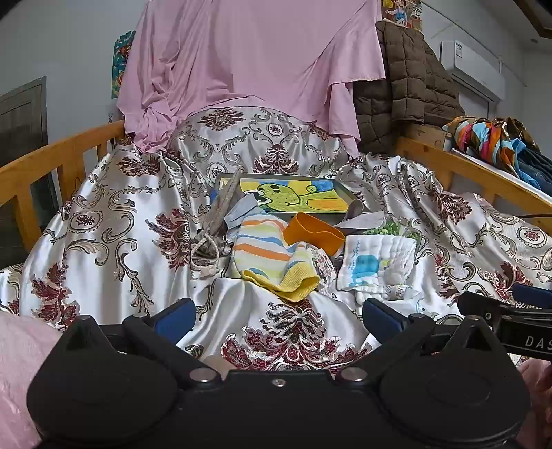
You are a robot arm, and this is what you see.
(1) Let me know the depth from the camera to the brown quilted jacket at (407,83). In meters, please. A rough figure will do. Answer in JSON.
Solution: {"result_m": 0.76}
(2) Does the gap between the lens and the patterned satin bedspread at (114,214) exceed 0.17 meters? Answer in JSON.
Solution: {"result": true}
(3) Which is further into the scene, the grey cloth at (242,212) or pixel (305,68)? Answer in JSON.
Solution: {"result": "pixel (305,68)"}
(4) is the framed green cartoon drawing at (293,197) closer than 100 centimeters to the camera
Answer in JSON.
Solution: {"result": true}
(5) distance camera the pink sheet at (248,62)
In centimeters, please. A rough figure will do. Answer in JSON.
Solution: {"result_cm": 100}
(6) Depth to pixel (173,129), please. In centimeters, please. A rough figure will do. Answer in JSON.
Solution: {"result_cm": 90}
